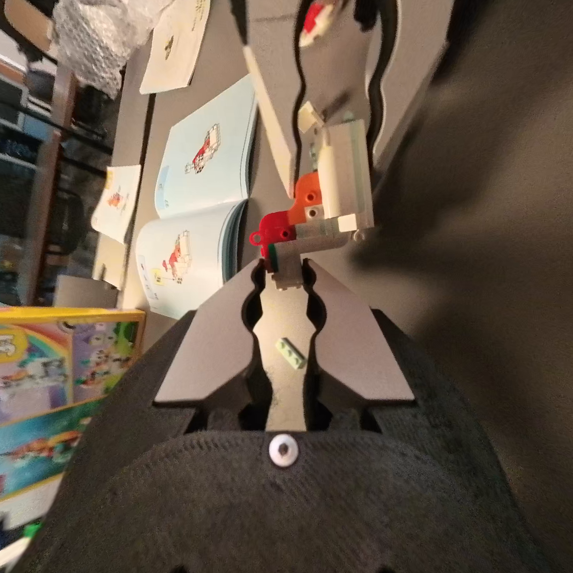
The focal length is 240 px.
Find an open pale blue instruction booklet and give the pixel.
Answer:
[198, 198]

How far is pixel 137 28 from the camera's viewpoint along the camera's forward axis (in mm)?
394

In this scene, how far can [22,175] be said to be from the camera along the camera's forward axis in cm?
430.9

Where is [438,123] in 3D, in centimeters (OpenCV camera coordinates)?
(8.2, -8.8, 13.0)

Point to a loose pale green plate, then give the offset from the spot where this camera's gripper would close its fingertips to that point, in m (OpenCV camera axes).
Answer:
(291,354), offset (0.003, 0.064, 0.019)

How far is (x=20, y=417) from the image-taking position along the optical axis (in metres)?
0.250

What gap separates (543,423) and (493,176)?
0.356ft

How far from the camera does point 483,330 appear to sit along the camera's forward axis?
0.364 feet

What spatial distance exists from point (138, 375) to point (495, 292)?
0.145 m

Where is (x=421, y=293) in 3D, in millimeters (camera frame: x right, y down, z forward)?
(72, 4, 128)

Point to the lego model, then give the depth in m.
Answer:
(325, 201), 0.121 m

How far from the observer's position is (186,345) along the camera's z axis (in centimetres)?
7.9

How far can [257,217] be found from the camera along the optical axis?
21.0cm

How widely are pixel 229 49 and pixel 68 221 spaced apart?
2876 millimetres

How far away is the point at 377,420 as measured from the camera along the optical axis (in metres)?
0.060

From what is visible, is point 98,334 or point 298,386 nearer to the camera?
point 298,386

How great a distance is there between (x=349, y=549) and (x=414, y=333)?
0.355 ft

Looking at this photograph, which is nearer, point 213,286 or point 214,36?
point 213,286

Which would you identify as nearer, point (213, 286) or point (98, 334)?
point (213, 286)

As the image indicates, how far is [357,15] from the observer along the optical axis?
11.4 cm
